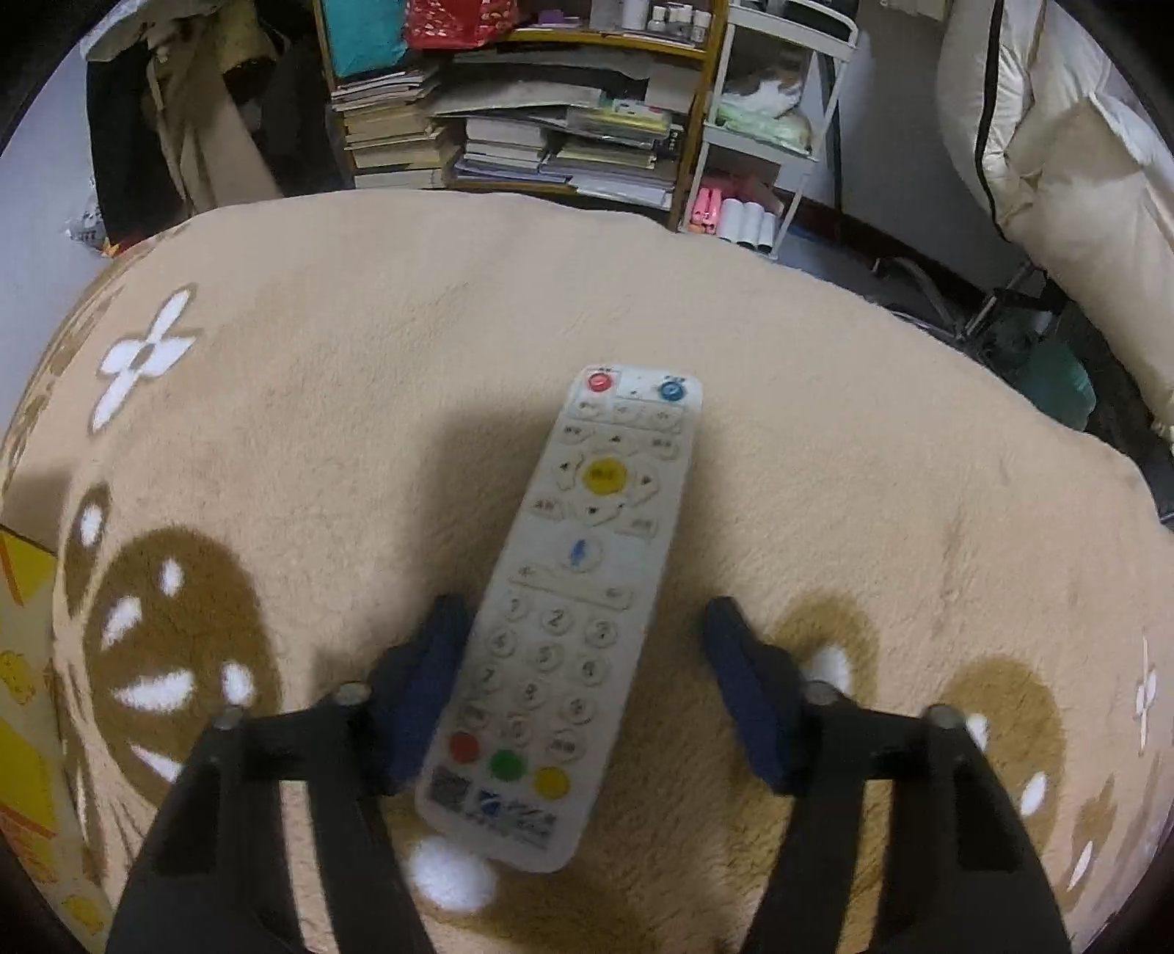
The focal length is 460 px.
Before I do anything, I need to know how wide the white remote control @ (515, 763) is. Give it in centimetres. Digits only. 3.9
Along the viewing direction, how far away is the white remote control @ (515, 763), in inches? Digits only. 3.4
